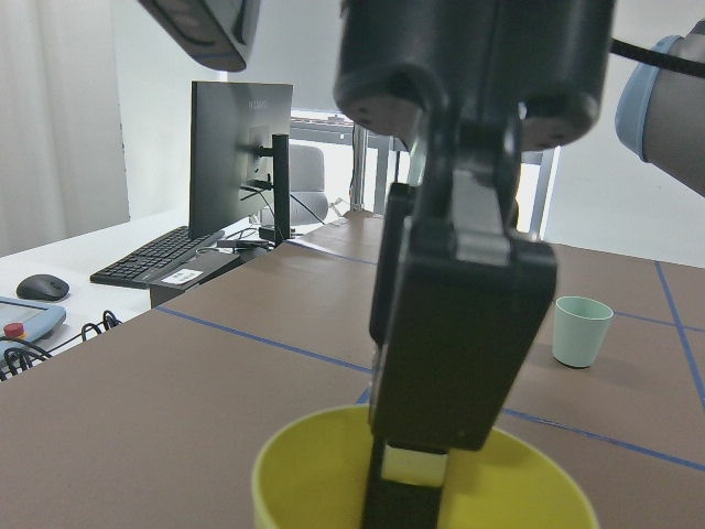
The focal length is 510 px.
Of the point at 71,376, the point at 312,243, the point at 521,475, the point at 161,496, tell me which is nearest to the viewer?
the point at 521,475

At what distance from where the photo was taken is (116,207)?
6.521 feet

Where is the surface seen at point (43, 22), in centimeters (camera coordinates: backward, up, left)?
(-180.3, 86.6, 109.7)

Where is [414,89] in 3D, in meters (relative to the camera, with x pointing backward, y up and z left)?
(-0.150, 0.052, -0.018)

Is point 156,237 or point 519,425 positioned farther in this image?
point 156,237

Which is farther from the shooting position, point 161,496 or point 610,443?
point 610,443

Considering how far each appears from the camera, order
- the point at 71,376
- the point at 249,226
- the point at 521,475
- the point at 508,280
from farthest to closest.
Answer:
the point at 249,226
the point at 71,376
the point at 521,475
the point at 508,280

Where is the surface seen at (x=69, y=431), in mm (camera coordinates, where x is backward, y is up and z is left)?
(-544, -176, 301)

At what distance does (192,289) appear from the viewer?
0.905 meters

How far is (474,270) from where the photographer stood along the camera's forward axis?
108mm

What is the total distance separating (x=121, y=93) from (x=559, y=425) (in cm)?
183.2

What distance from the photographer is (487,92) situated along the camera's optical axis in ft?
0.463

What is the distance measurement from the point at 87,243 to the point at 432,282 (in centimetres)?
137.1

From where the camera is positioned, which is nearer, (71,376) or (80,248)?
(71,376)

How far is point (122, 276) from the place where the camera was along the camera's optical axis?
107.6 cm

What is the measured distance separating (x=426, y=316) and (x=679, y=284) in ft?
3.840

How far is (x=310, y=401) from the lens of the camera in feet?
2.035

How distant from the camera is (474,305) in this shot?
111 mm

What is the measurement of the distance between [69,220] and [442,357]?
88.62 inches

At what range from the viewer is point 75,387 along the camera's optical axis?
0.619m

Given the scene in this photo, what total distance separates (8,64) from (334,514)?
2258 mm

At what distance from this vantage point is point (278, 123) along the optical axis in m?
1.272

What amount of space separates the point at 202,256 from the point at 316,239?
0.872 ft
